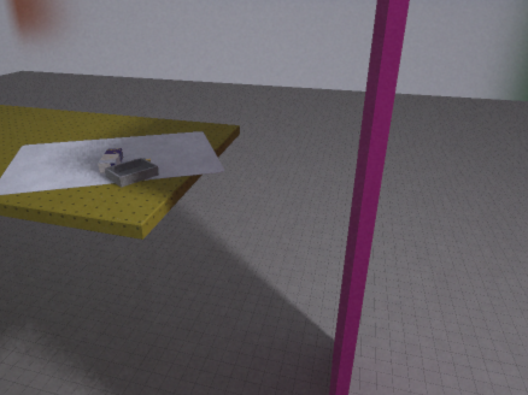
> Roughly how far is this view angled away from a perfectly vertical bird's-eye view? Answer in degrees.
63 deg
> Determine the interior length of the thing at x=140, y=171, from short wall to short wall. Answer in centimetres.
7.6 centimetres
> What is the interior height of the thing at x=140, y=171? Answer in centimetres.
1.6 centimetres
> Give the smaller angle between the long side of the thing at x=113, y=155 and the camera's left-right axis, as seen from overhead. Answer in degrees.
82 deg
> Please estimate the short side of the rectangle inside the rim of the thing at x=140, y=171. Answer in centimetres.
5.7 centimetres
